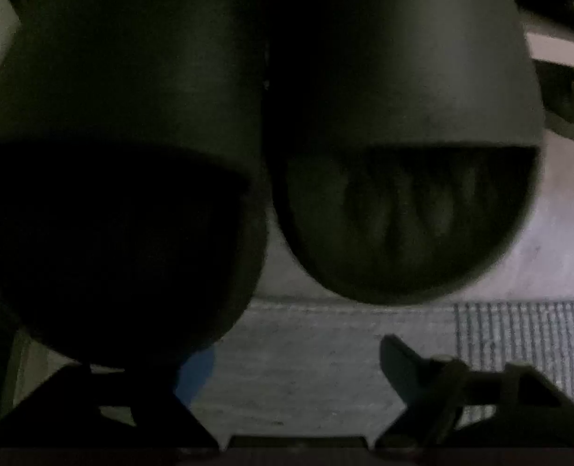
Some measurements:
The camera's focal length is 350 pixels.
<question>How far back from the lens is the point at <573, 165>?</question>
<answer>Looks like 37.7 cm.</answer>
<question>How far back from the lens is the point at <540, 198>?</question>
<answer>Looks like 36.9 cm.</answer>
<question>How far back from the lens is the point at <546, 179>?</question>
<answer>Looks like 37.8 cm.</answer>
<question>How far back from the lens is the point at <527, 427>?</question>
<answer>Looks like 5.4 cm.</answer>
